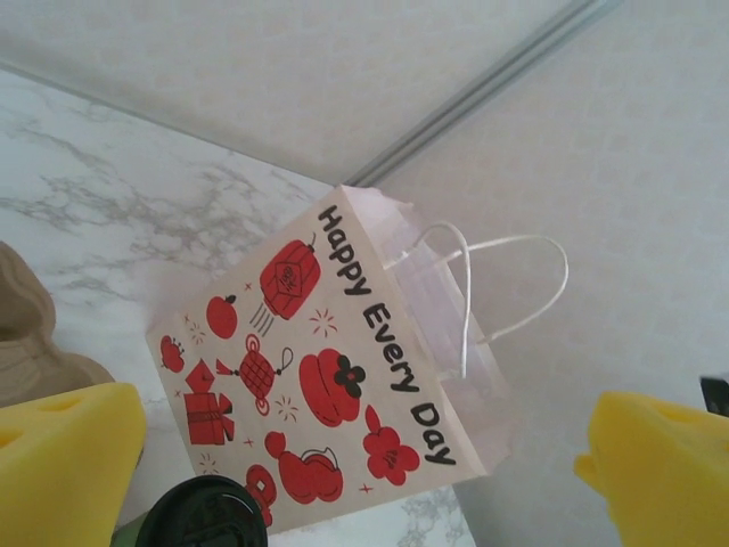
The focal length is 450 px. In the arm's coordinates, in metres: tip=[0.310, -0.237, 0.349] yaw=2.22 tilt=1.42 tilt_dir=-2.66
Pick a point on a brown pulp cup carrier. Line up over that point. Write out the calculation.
Brown pulp cup carrier: pixel (37, 370)
Where the gripper would land: below the picture
Offset right in the picture ≈ -0.032 m
Offset up in the picture ≈ 0.121 m
Picture right, in the arm's axes = (cos(yaw), sin(yaw)) = (cos(2.22), sin(2.22)) = (-0.605, 0.797)
Picture up, in the arm's axes = (-sin(yaw), cos(yaw)) = (-0.797, -0.605)
Move = offset right × picture right + offset up × picture up = -0.032 × (-0.605, 0.797) + 0.121 × (-0.797, -0.605) = (-0.077, -0.099) m
New position = tip + move = (0.310, -0.237) + (-0.077, -0.099) = (0.233, -0.336) m
Distance to move = √((-0.077)² + (-0.099)²) = 0.125 m
Lined up before the move (within 0.02 m)? 0.125 ≥ 0.02, so no
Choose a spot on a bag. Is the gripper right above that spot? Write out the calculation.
Bag: pixel (314, 369)
Where the gripper would land: below the picture
Offset right in the picture ≈ 0.110 m
Offset up in the picture ≈ 0.142 m
Picture right, in the arm's axes = (cos(yaw), sin(yaw)) = (cos(2.22), sin(2.22)) = (-0.605, 0.797)
Picture up, in the arm's axes = (-sin(yaw), cos(yaw)) = (-0.797, -0.605)
Move = offset right × picture right + offset up × picture up = 0.110 × (-0.605, 0.797) + 0.142 × (-0.797, -0.605) = (-0.180, 0.002) m
New position = tip + move = (0.310, -0.237) + (-0.180, 0.002) = (0.130, -0.235) m
Distance to move = √((-0.180)² + 0.002²) = 0.180 m
Lined up (within 0.02 m)? 0.180 ≥ 0.02, so no
